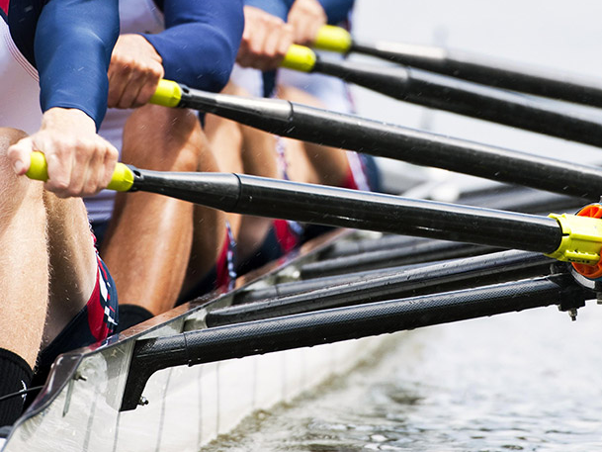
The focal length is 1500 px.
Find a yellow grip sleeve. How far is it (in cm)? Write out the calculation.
Position in the image: (114, 185)
Edge pixels: (29, 167), (131, 180)
Size in pixels = sqrt((131 - 29)**2 + (180 - 167)**2) = 103 px
Actual size ~ 14.0 cm
Depth = focal length * actual size / size in pixels = 1500 * 14.0 / 103 = 203.9 cm
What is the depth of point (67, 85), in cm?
214.3
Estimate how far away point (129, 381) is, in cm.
218.6
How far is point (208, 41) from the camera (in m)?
2.741
